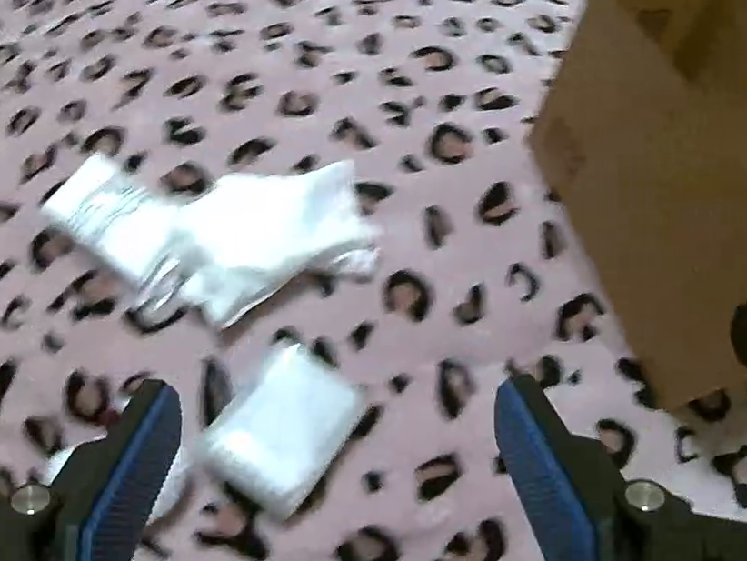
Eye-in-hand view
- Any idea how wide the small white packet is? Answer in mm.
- I'd say 62 mm.
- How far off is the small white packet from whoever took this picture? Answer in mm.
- The camera is 277 mm from the small white packet.
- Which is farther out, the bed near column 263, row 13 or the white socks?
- It's the bed.
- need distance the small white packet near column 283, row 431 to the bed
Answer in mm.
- approx 398 mm
